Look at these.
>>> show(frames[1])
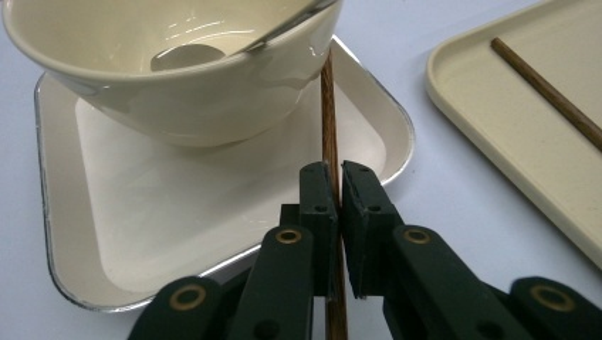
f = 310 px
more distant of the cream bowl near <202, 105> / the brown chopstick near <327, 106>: brown chopstick
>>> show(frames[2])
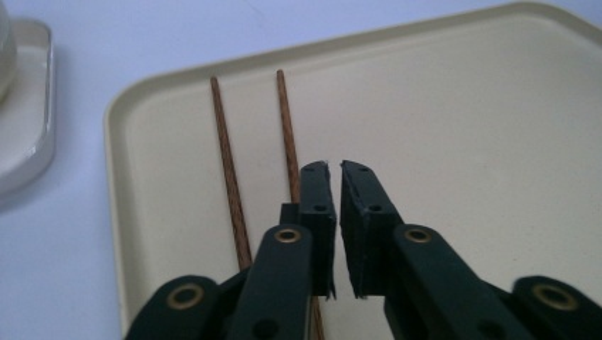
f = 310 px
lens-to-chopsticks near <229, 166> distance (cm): 16
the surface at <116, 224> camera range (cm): 13
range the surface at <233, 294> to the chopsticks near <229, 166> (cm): 11
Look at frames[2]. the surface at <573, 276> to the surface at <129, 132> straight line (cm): 23
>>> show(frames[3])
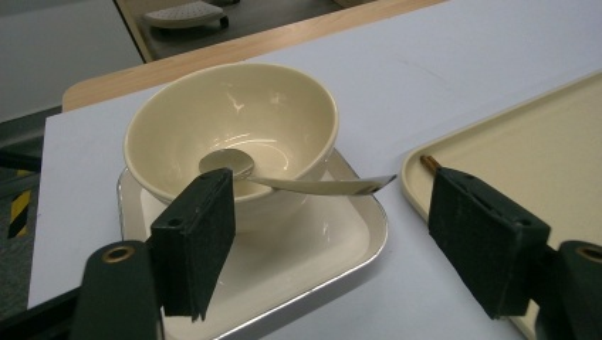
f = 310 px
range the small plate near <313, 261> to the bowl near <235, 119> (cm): 12
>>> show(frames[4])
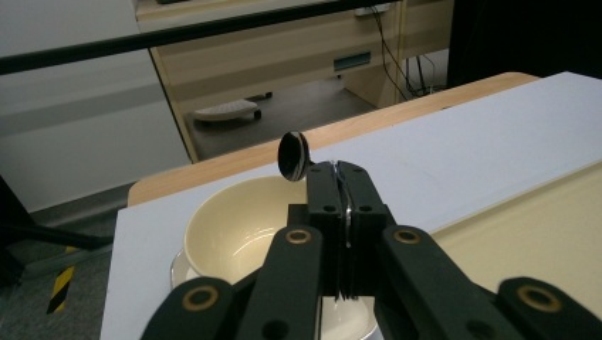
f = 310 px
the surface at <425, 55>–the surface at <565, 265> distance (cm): 173
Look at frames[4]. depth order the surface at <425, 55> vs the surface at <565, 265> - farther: surface at <425, 55>
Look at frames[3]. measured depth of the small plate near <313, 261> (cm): 19
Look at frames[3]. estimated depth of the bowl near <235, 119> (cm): 23
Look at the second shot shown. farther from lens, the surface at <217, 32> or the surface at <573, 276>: surface at <217, 32>
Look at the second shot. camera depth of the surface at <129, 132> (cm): 18
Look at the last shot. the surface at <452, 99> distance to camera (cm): 58
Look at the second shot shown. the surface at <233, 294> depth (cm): 6
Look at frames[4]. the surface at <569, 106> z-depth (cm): 48
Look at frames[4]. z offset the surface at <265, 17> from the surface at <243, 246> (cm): 72
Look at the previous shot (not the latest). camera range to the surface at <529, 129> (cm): 25
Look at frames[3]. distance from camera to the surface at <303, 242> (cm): 20
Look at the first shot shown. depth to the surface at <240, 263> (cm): 10
